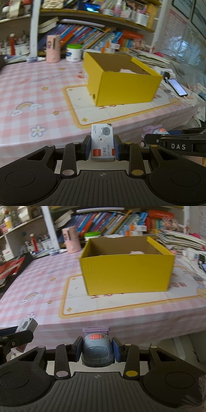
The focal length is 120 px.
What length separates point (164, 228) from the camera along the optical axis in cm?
63.4

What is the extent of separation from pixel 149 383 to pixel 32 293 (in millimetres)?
477

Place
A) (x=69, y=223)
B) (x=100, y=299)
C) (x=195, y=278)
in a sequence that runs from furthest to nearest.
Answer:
1. (x=69, y=223)
2. (x=195, y=278)
3. (x=100, y=299)

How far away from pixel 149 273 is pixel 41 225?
1.056 m

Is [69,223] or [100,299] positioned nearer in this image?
[100,299]

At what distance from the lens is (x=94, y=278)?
1.006 feet

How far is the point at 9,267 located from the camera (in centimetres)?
58.0

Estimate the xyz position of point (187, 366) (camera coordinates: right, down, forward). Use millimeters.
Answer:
(54, 36, 54)

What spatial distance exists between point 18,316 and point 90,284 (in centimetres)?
26.9

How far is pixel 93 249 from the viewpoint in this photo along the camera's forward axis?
44.3 cm

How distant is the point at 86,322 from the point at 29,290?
12.48 inches

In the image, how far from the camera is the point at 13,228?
560 millimetres

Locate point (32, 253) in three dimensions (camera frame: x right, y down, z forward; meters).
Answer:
(-0.580, -0.465, 0.775)

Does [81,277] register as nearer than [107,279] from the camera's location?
No

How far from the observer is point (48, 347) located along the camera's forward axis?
35.6cm

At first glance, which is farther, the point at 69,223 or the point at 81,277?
the point at 69,223

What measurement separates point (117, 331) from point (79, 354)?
221 millimetres

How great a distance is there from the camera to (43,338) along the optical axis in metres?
0.329

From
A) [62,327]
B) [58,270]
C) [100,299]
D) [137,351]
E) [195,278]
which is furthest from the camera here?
[58,270]

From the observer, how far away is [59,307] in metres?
0.333

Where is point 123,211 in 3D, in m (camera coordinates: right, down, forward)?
(0.157, -0.683, 0.611)

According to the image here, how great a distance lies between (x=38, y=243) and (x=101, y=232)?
1.797ft

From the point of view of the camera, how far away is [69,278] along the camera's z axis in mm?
440
